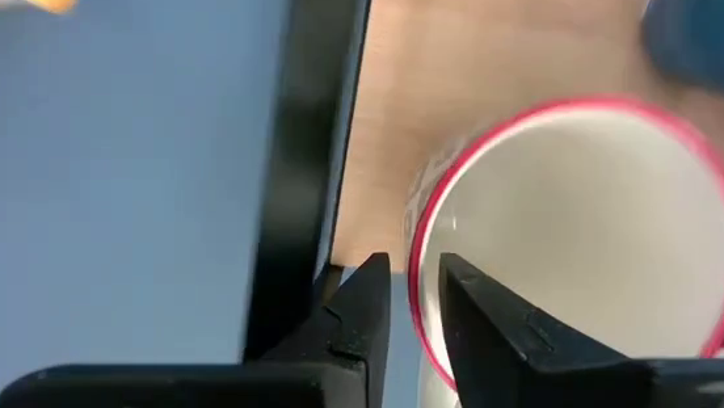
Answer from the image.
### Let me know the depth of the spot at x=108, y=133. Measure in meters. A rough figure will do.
Approximately 0.25 meters.

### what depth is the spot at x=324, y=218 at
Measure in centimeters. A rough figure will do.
Somewhere near 22 centimeters.

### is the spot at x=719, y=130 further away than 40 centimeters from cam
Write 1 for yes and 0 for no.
0

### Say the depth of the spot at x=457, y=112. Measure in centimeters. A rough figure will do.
Its depth is about 20 centimeters.

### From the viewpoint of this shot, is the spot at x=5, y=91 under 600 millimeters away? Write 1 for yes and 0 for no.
1

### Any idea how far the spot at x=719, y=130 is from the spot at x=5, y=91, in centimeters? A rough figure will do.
It's about 37 centimeters.

